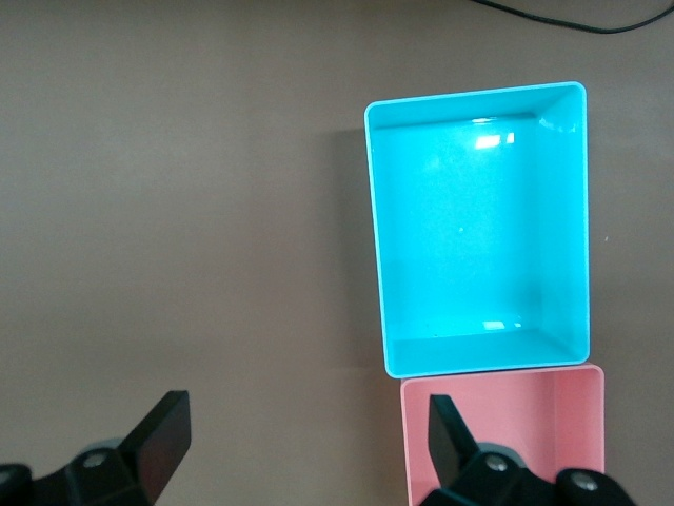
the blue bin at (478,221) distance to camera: 55.1 cm
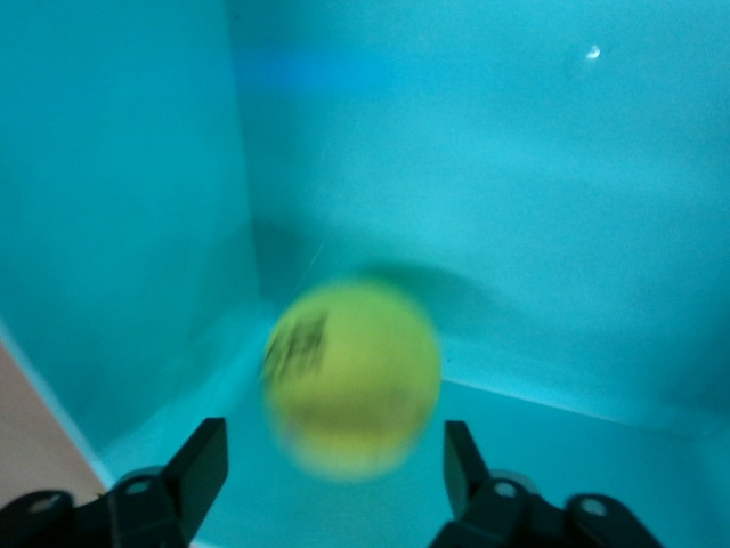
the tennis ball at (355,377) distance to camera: 16.7 cm
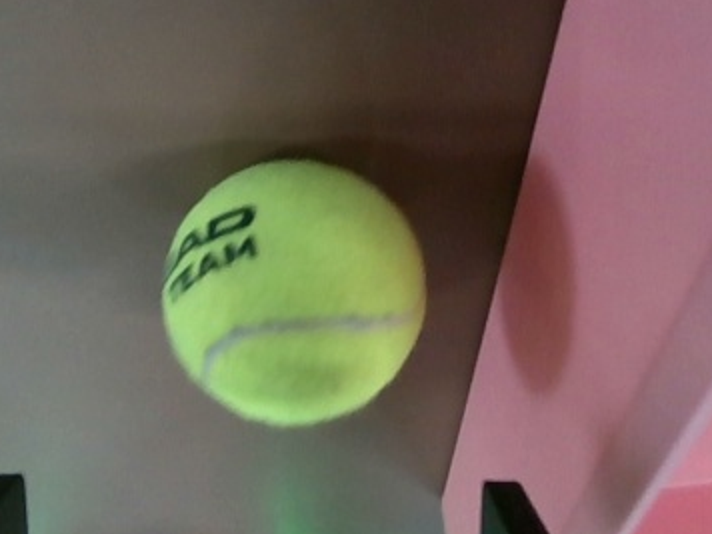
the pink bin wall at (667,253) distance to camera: 13.5 cm
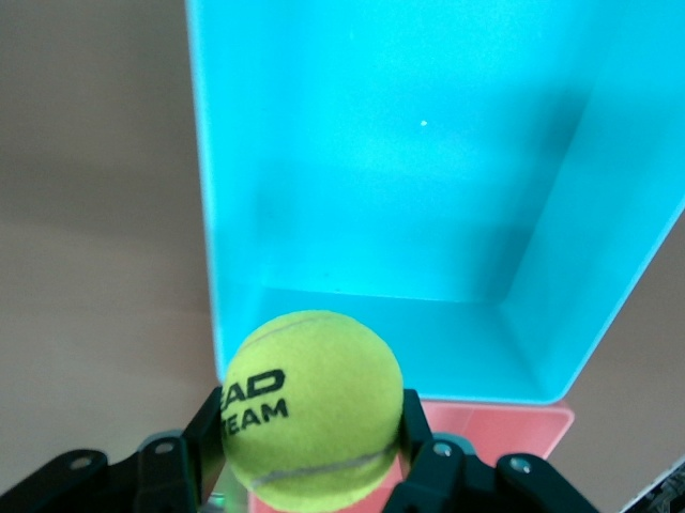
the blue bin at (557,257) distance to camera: 30.2 cm
